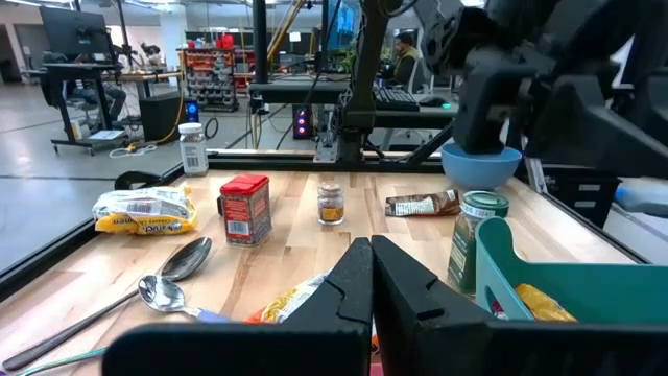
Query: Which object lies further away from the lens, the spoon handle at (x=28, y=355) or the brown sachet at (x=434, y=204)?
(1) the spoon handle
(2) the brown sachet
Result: 2
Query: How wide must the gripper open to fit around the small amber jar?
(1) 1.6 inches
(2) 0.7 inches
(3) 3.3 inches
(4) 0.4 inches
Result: 1
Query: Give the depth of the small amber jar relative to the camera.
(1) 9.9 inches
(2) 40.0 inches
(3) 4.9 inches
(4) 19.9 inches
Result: 4
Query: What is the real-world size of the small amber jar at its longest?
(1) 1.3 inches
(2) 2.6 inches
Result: 2
